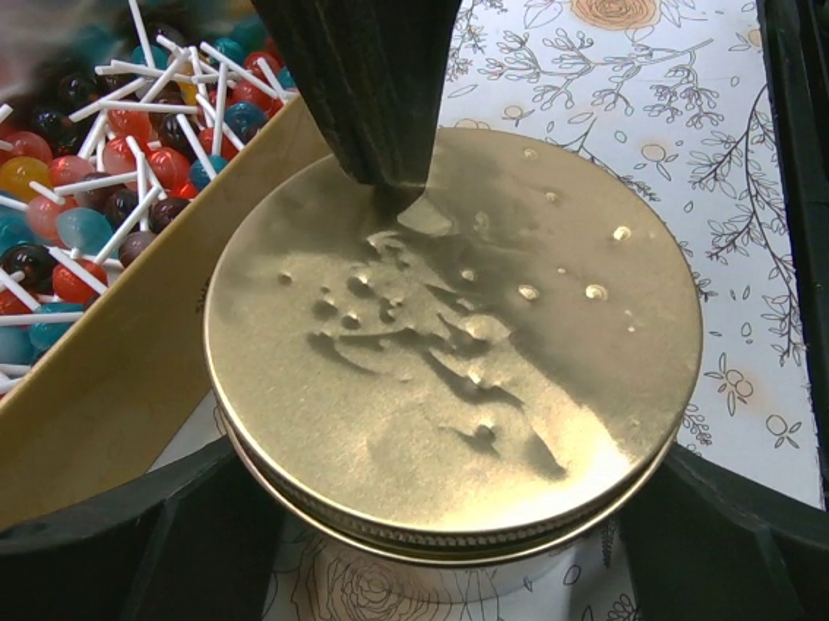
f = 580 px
Q: How far from the camera would you say the gold lid seen at [456, 371] is? Answer in a sentence.
A: The gold lid seen at [456, 371] sits about 8.7 centimetres away.
